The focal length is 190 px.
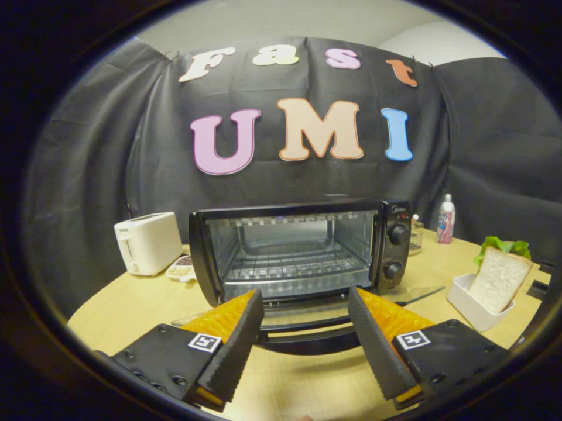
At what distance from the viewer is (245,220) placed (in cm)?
23.5

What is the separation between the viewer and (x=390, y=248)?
0.855ft

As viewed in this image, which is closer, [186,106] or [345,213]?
[345,213]

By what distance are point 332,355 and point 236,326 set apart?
165 mm

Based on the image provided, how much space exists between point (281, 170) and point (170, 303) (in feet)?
2.098

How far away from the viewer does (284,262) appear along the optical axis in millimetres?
383

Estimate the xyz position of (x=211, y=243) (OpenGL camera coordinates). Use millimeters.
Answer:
(-95, -50, -245)

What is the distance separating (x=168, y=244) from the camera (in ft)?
1.577

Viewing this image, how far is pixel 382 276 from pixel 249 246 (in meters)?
0.313

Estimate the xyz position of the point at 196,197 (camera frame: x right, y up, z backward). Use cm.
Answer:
(-35.1, 6.5, -74.5)

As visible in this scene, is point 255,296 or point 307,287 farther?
point 307,287

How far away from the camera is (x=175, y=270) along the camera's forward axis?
15.89 inches

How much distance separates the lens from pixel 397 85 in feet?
2.276

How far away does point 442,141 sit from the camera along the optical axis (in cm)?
74.6

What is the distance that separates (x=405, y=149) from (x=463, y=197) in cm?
49.1

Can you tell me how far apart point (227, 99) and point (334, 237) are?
771 mm

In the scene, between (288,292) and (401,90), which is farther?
(401,90)

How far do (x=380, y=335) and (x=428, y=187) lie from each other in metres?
1.059

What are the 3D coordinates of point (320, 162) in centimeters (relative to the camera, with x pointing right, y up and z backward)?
(15.7, 22.9, -75.1)

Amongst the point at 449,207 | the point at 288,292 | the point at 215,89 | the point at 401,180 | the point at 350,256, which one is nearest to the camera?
the point at 288,292

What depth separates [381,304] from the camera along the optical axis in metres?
0.099

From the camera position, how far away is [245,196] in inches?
29.76

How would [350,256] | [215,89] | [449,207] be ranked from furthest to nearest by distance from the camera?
1. [215,89]
2. [449,207]
3. [350,256]
